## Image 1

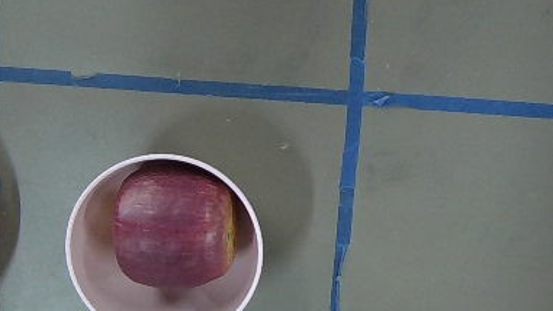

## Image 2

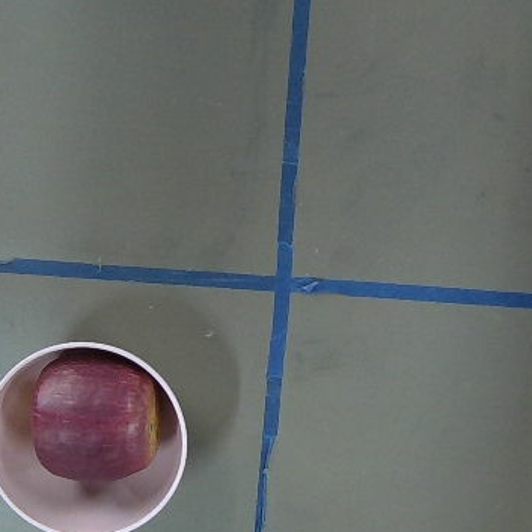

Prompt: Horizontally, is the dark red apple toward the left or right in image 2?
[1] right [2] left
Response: [2]

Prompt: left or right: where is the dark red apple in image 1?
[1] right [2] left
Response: [2]

